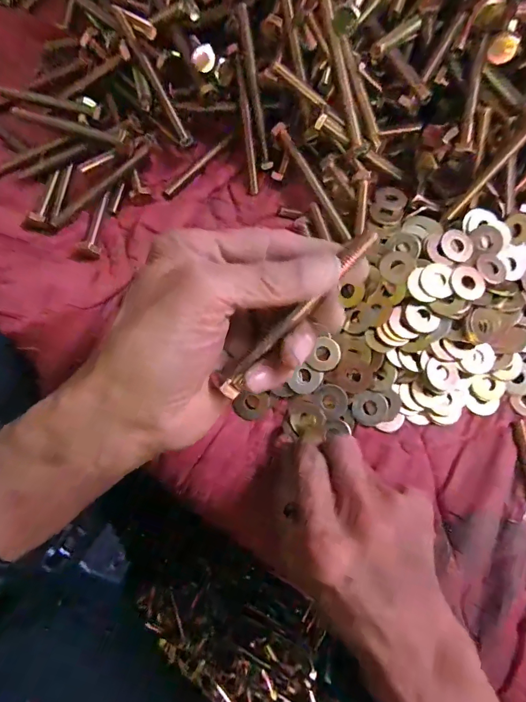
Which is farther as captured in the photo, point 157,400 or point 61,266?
point 61,266

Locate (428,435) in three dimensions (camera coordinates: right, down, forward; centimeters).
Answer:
(11.9, 6.1, 28.3)

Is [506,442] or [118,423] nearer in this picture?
[118,423]

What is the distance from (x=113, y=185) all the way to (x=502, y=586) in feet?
1.33

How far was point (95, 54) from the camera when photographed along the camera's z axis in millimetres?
316

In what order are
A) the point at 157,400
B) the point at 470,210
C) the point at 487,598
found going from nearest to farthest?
1. the point at 157,400
2. the point at 487,598
3. the point at 470,210

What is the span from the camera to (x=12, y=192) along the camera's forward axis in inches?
13.06

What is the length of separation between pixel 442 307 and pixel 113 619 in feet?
1.19

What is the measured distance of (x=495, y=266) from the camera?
0.28 metres

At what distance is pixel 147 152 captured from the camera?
0.32 meters

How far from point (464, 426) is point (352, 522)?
0.13 m

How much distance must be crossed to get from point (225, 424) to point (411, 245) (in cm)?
18.7

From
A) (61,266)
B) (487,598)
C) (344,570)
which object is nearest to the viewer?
(344,570)

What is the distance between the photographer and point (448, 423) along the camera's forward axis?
283 millimetres

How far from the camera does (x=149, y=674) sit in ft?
1.08

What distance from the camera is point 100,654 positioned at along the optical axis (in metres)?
0.32

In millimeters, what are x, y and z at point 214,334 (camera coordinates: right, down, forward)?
(-21, -7, 169)

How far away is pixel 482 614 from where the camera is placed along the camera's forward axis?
25.7cm

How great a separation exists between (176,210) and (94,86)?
0.12 m

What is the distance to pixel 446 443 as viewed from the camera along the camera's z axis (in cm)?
28.1

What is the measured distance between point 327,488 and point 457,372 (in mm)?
133

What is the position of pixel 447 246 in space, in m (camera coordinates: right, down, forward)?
(0.132, -0.075, 0.282)

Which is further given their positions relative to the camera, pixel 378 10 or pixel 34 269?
pixel 34 269
